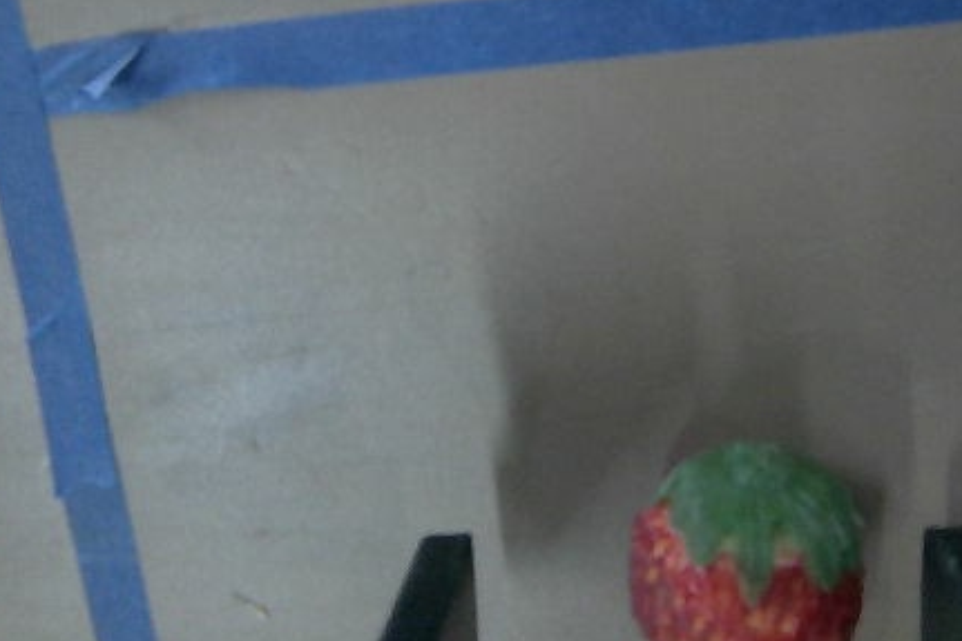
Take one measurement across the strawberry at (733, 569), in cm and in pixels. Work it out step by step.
Physical size ≈ 3.1 cm
Edge pixels: (630, 569), (860, 569)
Size in pixels = 860 - 630 = 230 px
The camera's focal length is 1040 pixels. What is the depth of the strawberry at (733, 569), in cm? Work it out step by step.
Depth = focal length · physical size / size in pixels = 1040 · 3.1 / 230 = 14.0 cm
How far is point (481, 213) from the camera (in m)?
0.15
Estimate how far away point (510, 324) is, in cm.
15.2
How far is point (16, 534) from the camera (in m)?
0.16
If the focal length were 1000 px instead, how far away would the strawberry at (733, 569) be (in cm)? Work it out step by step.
Depth = focal length · physical size / size in pixels = 1000 · 3.1 / 230 = 13.5 cm
